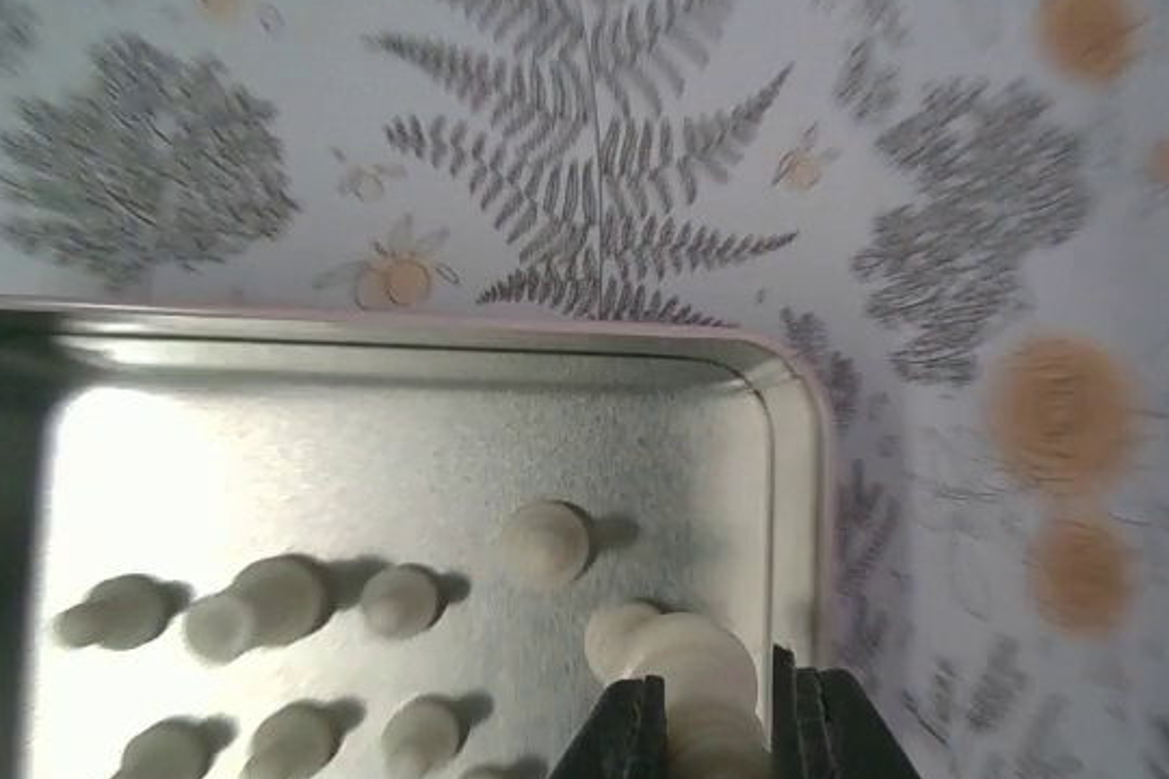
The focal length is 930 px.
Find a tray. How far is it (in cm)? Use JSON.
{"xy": [44, 444], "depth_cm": 19.8}
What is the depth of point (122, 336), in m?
0.198
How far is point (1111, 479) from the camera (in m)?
0.242
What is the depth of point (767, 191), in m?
0.232
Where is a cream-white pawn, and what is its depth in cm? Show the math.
Location: (120, 617)
Edge pixels: (55, 626), (172, 603)
Span in the image = sqrt((172 - 55)^2 + (626 - 603)^2) = 119 px
Actual span: about 2.4 cm
Depth = focal length * actual span / span in the image = 930 * 2.4 / 119 = 18.8 cm
